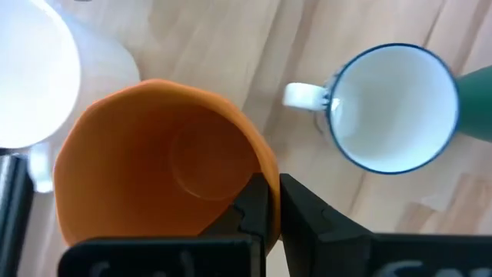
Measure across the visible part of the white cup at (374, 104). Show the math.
True size ≈ 8.2 cm
Edges: (354, 58), (403, 171)
Size in the image = sqrt((403 - 354)^2 + (171 - 58)^2) = 123 px
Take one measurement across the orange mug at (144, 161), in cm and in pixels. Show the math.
True size ≈ 8.5 cm
Edges: (55, 163), (275, 160)
Size in the image = sqrt((275 - 55)^2 + (163 - 160)^2) = 220 px
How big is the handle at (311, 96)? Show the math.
True size ≈ 3.1 cm
Edges: (285, 92), (328, 100)
Size in the image = sqrt((328 - 285)^2 + (100 - 92)^2) = 44 px
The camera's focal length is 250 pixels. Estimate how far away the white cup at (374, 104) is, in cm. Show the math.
Distance = focal length * true size / size in the image = 250 * 8.2 / 123 = 16.7 cm
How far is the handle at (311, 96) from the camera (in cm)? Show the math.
Distance = focal length * true size / size in the image = 250 * 3.1 / 44 = 17.6 cm
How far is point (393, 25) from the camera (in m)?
0.253
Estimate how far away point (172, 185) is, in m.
0.160
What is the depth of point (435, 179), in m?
0.271
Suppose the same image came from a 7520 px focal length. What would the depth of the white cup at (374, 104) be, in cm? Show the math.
Distance = focal length * true size / size in the image = 7520 * 8.2 / 123 = 501.3 cm
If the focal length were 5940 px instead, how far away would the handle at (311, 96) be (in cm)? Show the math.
Distance = focal length * true size / size in the image = 5940 * 3.1 / 44 = 418.5 cm
